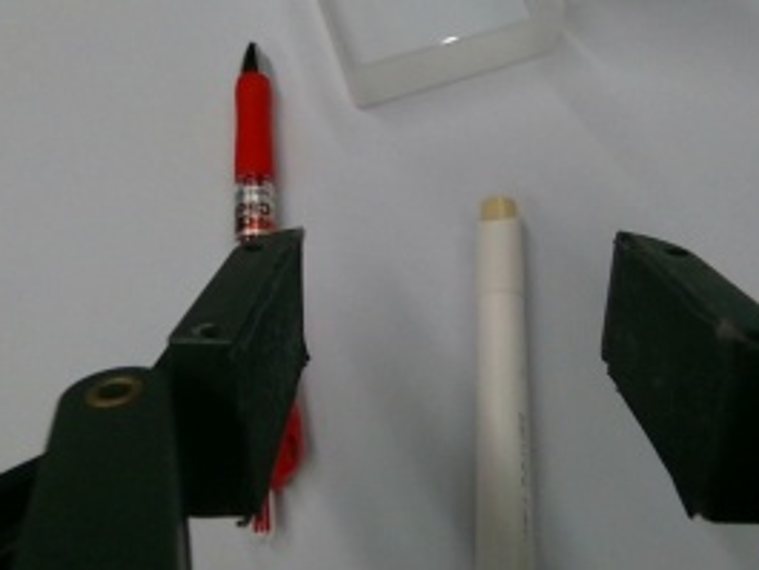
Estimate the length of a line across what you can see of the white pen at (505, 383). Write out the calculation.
Real span ≈ 1.3 cm
Edges: (476, 383), (528, 383)
Span in the image = 528 - 476 = 52 px
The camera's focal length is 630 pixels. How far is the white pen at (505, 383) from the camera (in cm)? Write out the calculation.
Depth = focal length · real span / span in the image = 630 · 1.3 / 52 = 15.8 cm
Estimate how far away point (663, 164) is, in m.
0.187
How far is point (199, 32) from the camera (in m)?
0.222
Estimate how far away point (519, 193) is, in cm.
18.6
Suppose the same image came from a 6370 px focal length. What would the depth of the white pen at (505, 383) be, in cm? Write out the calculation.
Depth = focal length · real span / span in the image = 6370 · 1.3 / 52 = 159.2 cm
